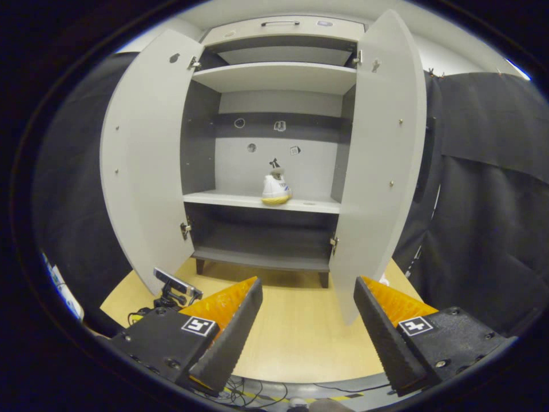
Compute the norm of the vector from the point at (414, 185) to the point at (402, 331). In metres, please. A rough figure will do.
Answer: About 0.19 m, straight-line.
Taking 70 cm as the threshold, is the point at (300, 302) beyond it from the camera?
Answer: no
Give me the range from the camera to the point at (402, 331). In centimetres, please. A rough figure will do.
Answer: Close to 5 cm.
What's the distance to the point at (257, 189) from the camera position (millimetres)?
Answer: Depth: 761 mm.
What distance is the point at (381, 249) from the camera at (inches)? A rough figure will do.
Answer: It's 9 in away.
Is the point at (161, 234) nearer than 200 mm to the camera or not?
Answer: no
